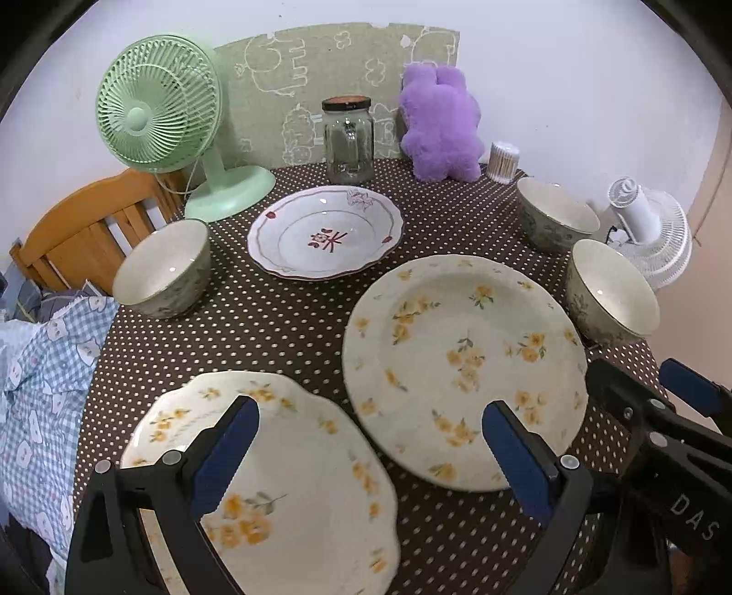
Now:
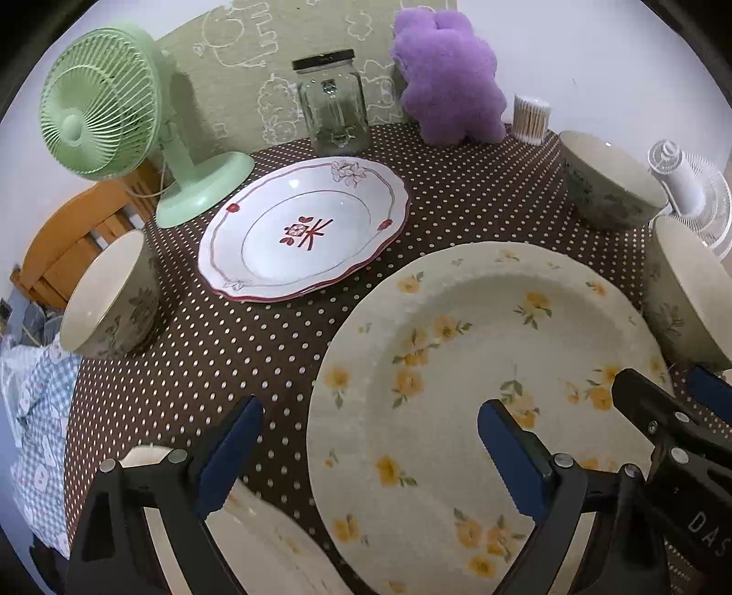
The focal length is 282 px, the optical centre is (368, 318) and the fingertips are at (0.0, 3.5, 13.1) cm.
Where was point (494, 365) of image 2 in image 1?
[454, 328]
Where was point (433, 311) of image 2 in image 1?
[417, 291]
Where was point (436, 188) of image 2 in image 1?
[422, 216]
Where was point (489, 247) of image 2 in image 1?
[454, 257]
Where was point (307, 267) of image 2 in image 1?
[331, 263]
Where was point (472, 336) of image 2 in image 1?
[440, 310]
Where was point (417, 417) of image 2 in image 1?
[407, 351]
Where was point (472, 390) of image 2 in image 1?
[440, 341]
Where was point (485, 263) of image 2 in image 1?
[451, 267]
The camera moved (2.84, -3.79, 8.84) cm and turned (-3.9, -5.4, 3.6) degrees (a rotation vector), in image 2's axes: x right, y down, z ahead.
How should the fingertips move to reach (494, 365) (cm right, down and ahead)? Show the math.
In image 1: (454, 328)
Lens distortion: small
With the camera's turn undone = (454, 328) rotated by (3.9, 5.4, -3.6) degrees = (484, 302)
Parallax in y = 302 − 365 = -63 px
Pixels from centre = 302 − 318 = -16 px
Depth = (focal length × move down − pixels from centre × move ahead) / parallax = (282 × (-3.79) − (-16) × 8.84) / (-63) = (-1068.78 − (-141.44)) / (-63) = -927.34 / (-63) = 14.7 cm
Right of the camera ≈ 7.1 cm
Down from the camera ≈ 2.7 cm
From the fingertips = (right, down, depth) − fingertips = (7.1, 2.7, 14.7) − (0.0, 3.5, 13.1) = (7.1, -0.8, 1.6) cm
Is that point where the fingertips would close? no
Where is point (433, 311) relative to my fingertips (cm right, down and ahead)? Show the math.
In image 1: (417, 291)
Lens distortion: small
With the camera's turn undone = (417, 291) rotated by (3.9, 5.4, -3.6) degrees = (443, 267)
Parallax in y = 267 − 311 = -44 px
Pixels from centre = 267 − 318 = -51 px
Depth = (focal length × move down − pixels from centre × move ahead) / parallax = (282 × (-3.79) − (-51) × 8.84) / (-44) = (-1068.78 − (-450.84)) / (-44) = -617.94 / (-44) = 14.0 cm
Right of the camera = (x − centre x) × depth / focal length = (433 − 368) × 14.0 / 282 = 3.2 cm
Down from the camera = (y − centre y) × depth / focal length = (311 − 318) × 14.0 / 282 = -0.3 cm
From the fingertips = (right, down, depth) − fingertips = (3.2, -0.3, 14.0) − (0.0, 3.5, 13.1) = (3.2, -3.8, 0.9) cm
Is that point where the fingertips would close? no
